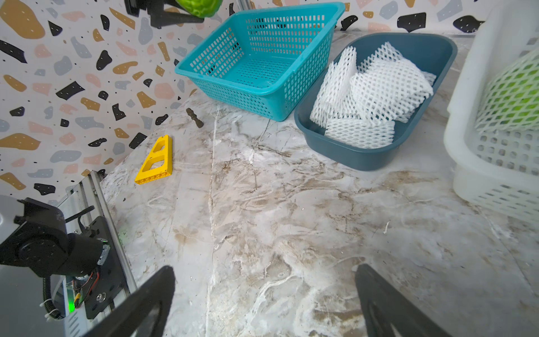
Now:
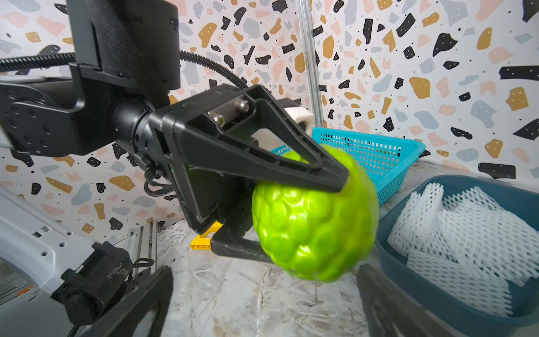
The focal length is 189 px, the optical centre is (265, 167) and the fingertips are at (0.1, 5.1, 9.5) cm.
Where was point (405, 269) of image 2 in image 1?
[321, 138]
